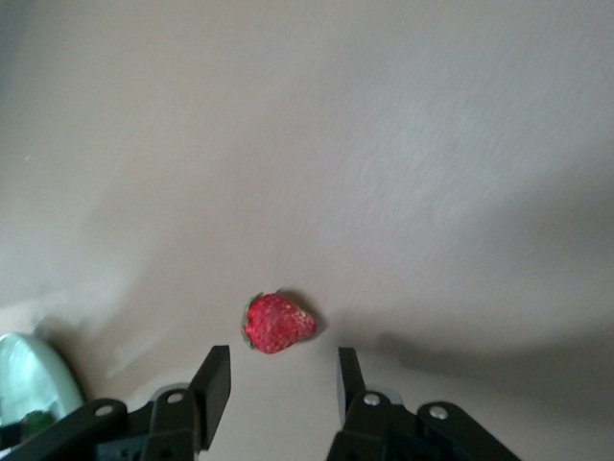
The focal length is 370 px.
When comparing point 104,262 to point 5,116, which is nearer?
point 104,262

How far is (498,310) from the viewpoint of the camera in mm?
152

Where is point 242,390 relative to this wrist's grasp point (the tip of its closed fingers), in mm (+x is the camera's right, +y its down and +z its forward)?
(-33, 44, 78)

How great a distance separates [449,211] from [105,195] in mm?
273

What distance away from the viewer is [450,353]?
0.542 feet

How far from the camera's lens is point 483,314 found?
0.156 meters

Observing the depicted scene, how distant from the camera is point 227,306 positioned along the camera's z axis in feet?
0.790

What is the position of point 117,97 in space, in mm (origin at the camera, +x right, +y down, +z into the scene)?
(-146, -102, 280)

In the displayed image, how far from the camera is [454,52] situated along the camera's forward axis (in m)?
0.150

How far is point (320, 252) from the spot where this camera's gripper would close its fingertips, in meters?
0.061

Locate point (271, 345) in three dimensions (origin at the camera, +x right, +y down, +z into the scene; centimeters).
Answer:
(-1.9, 5.7, 18.8)

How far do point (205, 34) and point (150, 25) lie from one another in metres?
0.056

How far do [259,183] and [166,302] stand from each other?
128mm

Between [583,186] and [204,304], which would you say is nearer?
[583,186]

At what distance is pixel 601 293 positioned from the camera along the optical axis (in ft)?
0.435

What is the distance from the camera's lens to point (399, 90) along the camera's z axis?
6.45 inches

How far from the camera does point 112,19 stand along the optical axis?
27.1 cm

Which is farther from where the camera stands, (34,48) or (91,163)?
(34,48)

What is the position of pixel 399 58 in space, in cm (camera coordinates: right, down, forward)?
(4.0, -7.6, 16.2)

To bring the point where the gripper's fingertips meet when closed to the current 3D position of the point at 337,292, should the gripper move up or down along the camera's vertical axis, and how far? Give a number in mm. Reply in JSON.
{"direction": "up", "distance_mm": 28}

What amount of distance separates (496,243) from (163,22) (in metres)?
0.241

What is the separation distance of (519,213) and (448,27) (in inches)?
3.17

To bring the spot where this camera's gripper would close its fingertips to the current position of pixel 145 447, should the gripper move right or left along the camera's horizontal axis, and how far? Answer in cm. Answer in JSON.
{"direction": "left", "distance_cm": 2.9}

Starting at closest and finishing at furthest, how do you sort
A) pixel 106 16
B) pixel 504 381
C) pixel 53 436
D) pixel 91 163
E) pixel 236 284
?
pixel 53 436, pixel 504 381, pixel 236 284, pixel 106 16, pixel 91 163

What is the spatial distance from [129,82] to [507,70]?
9.83 inches

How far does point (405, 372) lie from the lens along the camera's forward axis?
178 millimetres

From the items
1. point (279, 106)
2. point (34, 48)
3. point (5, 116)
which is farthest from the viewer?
point (5, 116)
